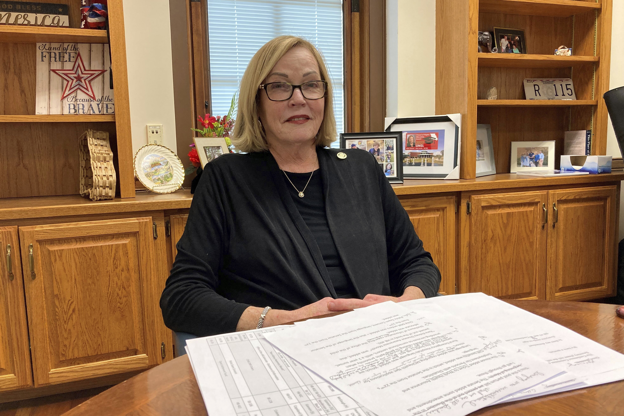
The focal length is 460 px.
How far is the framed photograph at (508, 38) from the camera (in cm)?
279.1
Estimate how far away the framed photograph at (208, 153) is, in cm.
211.1
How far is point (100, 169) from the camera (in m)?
1.963
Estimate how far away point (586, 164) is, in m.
2.582
